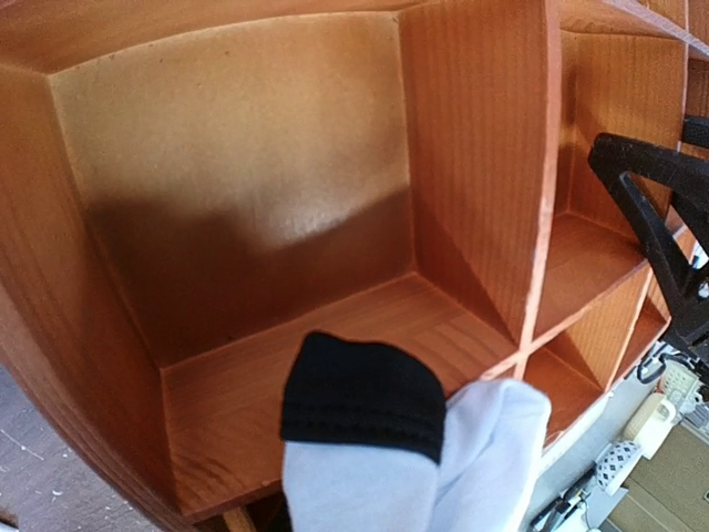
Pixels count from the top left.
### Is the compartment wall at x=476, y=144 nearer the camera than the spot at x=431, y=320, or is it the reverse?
The closer one is the compartment wall at x=476, y=144.

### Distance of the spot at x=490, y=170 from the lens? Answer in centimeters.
It's 8cm away.

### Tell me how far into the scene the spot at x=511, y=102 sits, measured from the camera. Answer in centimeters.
It's 6cm away.

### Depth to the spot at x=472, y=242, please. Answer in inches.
Roughly 4in from the viewpoint.

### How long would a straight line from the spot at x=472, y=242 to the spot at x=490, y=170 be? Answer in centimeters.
About 2cm, straight-line.

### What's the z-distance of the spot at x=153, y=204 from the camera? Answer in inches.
I'd estimate 3in.

